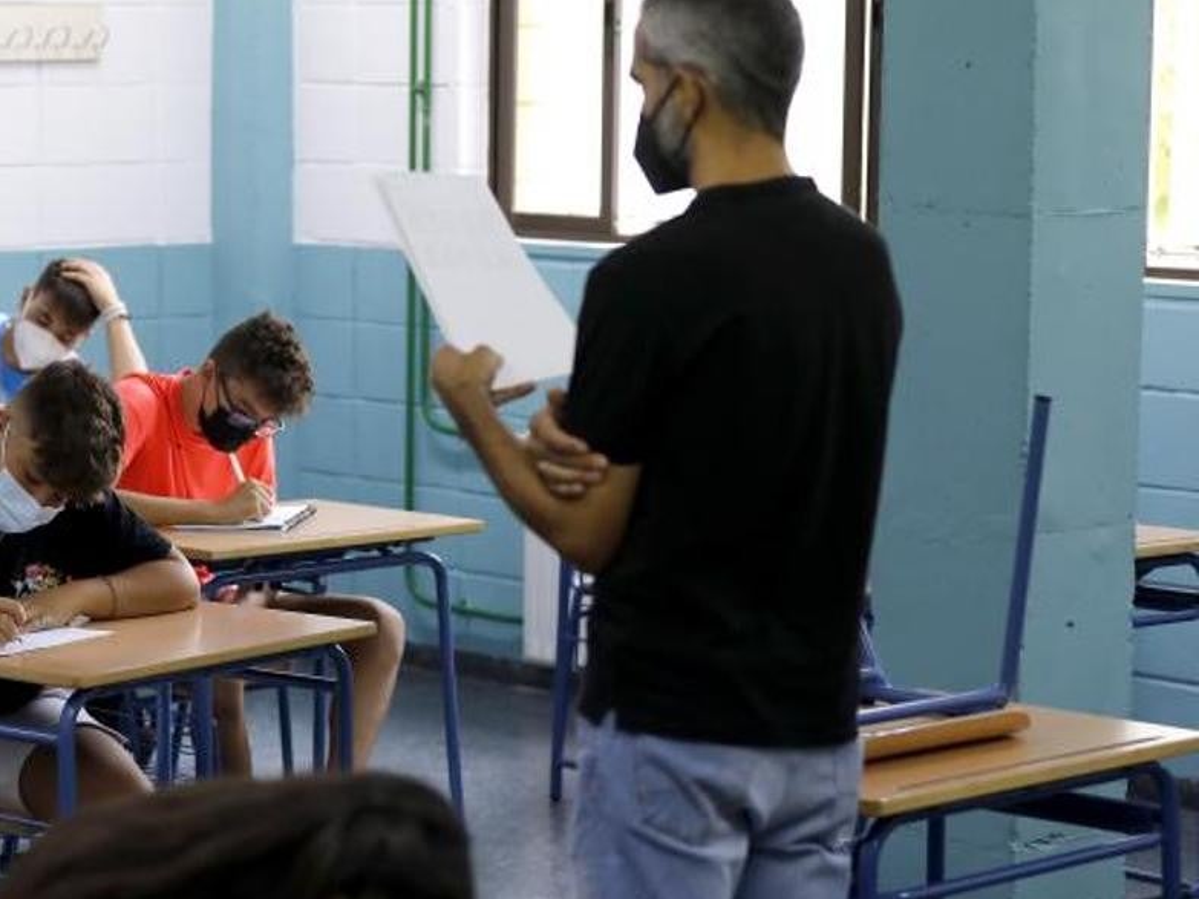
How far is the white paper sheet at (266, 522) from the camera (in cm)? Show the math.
Endpoints: (190, 528), (309, 502)
Physical size ≈ 24.3 cm
Size in pixels = √((309 - 190)² + (528 - 502)²) = 122 px
Focal length ≈ 2920 px
Distance = focal length · physical size / size in pixels = 2920 · 24.3 / 122 = 581.6 cm
